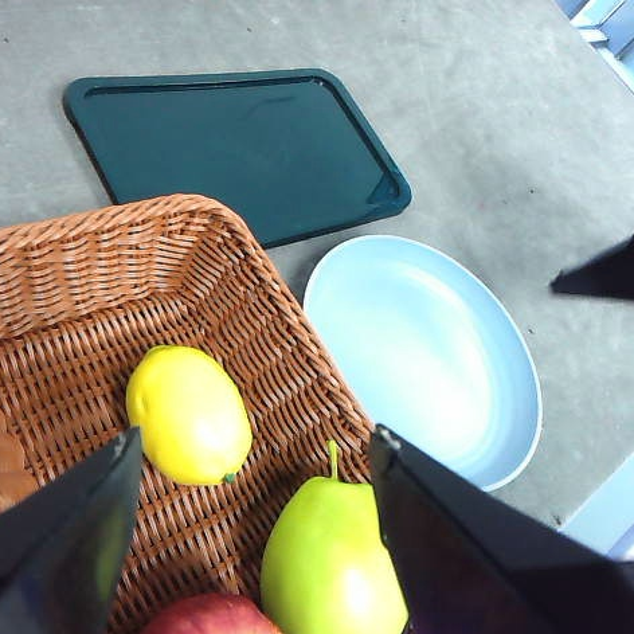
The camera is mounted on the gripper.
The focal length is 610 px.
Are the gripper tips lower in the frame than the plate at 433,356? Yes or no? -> Yes.
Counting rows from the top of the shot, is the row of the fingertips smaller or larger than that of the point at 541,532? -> The row number is smaller for the fingertips.
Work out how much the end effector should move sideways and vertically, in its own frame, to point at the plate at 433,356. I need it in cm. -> The sideways and vertical offset from the gripper's axis to the plate at 433,356 is 14 centimeters to the right and 12 centimeters down.
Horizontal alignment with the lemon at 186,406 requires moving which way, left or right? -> Left, that's it.
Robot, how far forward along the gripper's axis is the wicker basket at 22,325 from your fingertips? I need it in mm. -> It's 197 millimeters.
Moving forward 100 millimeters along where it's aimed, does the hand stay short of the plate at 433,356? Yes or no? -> yes
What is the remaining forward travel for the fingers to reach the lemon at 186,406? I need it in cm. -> 15 centimeters from the fingertips.
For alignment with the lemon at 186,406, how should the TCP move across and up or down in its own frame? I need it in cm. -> In gripper coordinates, pointing the fingers straight at the lemon at 186,406 calls for a shift of 3 centimeters to the left and 7 centimeters down.
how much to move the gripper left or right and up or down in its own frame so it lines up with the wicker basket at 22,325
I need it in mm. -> Move the gripper 128 millimeters to the left and 46 millimeters down.
